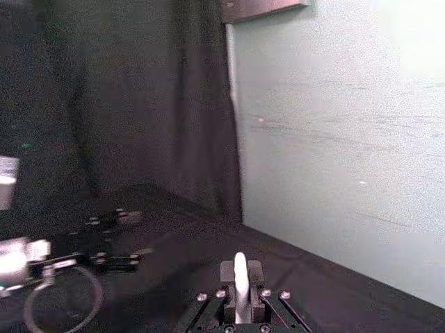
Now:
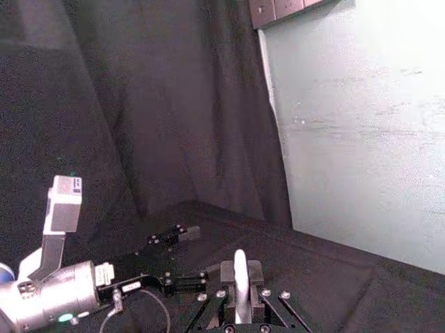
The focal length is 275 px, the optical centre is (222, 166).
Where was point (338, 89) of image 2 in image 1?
[294, 93]
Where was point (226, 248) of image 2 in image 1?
[166, 234]
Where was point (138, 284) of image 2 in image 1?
[71, 261]
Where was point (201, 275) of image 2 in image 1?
[133, 256]
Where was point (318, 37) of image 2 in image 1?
[281, 40]
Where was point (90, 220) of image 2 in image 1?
[37, 196]
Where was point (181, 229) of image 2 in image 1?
[121, 213]
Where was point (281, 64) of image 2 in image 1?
[246, 62]
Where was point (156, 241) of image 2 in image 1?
[96, 222]
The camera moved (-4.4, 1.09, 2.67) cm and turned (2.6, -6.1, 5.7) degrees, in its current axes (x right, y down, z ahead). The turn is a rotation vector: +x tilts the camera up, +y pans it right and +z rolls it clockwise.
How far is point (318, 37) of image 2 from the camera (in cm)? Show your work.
Match in image 1: (281, 40)
Lens distortion: small
Without the rotation = (281, 40) rotated by (-2.6, 6.1, -5.7) degrees = (298, 45)
Parallax in x = 298 - 318 = -20 px
Pixels from centre = 298 - 222 = 76 px
Depth = (focal length * move right - pixels from centre * move ahead) / parallax = (275 * (-4.4) - 76 * 2.67) / (-20) = (-1210 - 202.92) / (-20) = -1412.92 / (-20) = 70.6 cm
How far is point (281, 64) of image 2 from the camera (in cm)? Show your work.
Match in image 1: (246, 62)
Lens distortion: small
Without the rotation = (246, 62) rotated by (-2.6, 6.1, -5.7) degrees = (265, 71)
Parallax in x = 265 - 281 = -16 px
Pixels from centre = 265 - 222 = 43 px
Depth = (focal length * move right - pixels from centre * move ahead) / parallax = (275 * (-4.4) - 43 * 2.67) / (-16) = (-1210 - 114.81) / (-16) = -1324.81 / (-16) = 82.8 cm
